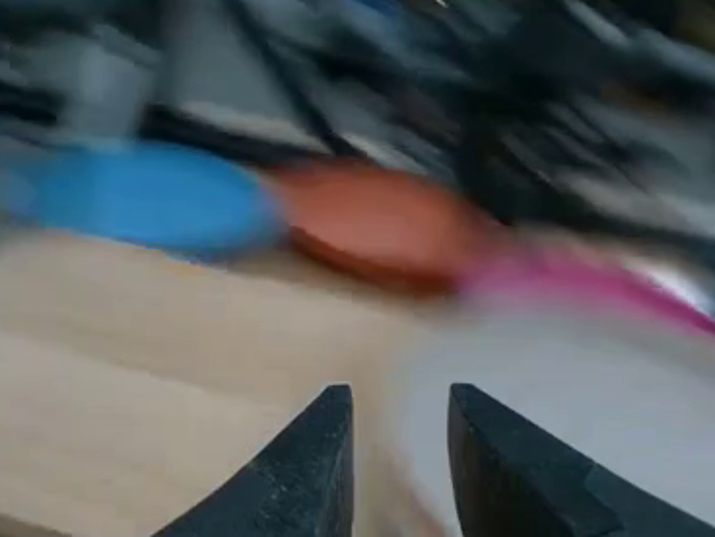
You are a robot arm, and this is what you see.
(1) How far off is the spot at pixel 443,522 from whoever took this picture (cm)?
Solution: 20.6cm
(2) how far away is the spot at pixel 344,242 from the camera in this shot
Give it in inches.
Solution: 19.3in
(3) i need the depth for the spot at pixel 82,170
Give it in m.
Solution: 0.509m
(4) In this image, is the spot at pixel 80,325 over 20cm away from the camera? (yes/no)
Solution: yes
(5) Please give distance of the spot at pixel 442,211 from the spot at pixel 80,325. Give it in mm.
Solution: 367mm
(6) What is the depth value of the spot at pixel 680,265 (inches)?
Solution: 23.1in
